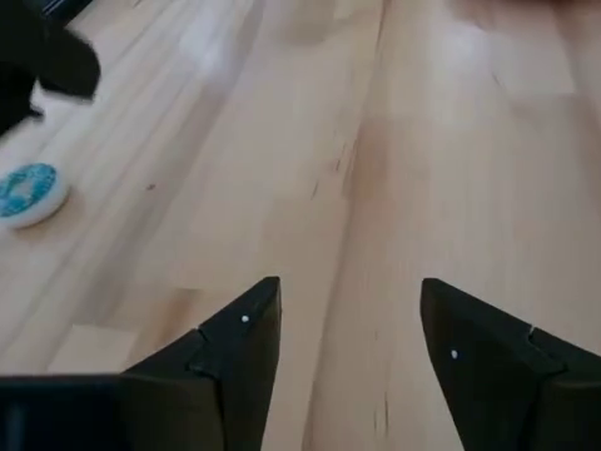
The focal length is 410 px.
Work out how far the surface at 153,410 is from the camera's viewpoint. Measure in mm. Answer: 41
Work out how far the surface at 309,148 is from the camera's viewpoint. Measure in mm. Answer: 260
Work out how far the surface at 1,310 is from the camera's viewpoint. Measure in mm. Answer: 228
